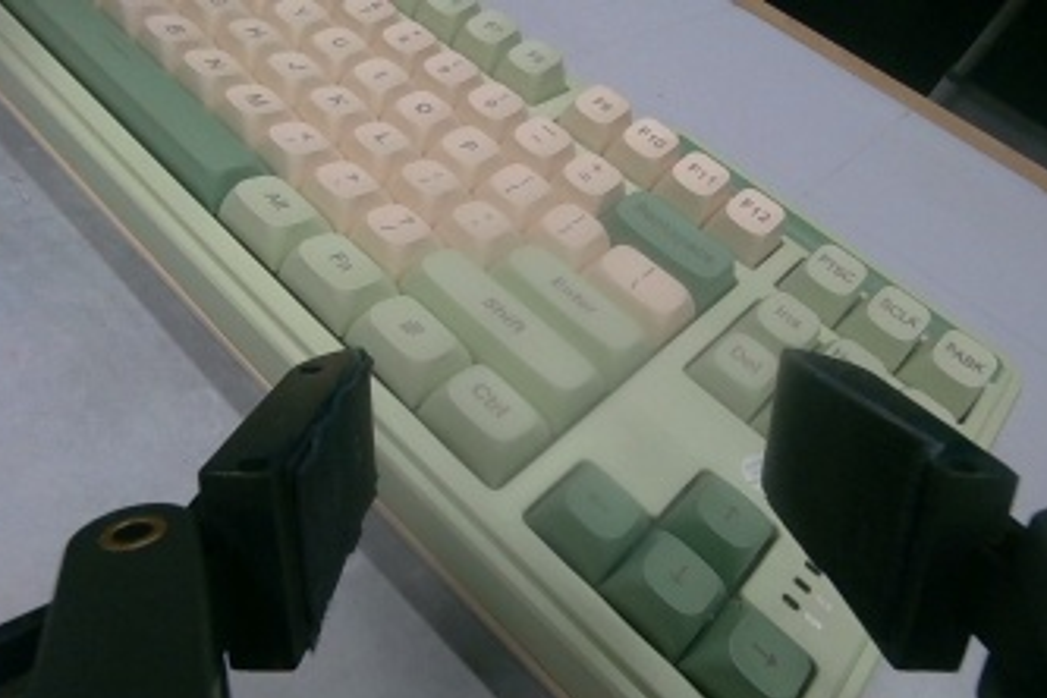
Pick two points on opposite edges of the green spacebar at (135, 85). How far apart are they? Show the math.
Actual size ≈ 1.7 cm
Opposite edges: (112, 110), (155, 65)
Size in the image = √((155 - 112)² + (110 - 65)²) = 62 px
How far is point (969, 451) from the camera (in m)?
0.071
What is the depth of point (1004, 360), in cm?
18.9
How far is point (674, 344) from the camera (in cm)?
16.6
